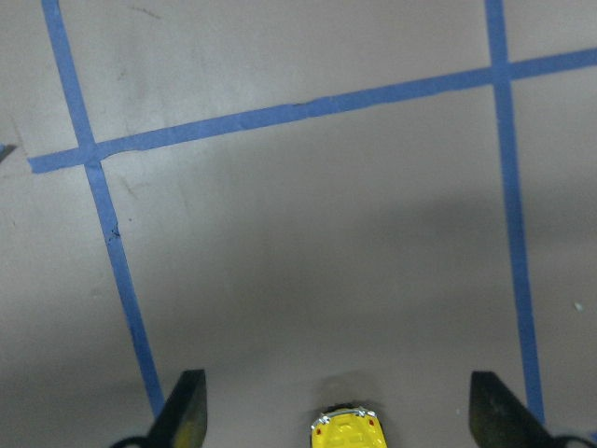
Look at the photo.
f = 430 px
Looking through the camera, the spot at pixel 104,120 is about 25.3 cm away.
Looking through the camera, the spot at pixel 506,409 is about 11.9 cm away.
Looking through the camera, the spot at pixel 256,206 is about 25.8 cm away.
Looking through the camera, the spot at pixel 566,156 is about 24.7 cm away.
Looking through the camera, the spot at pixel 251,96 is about 24.8 cm away.
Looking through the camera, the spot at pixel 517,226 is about 25.5 cm away.
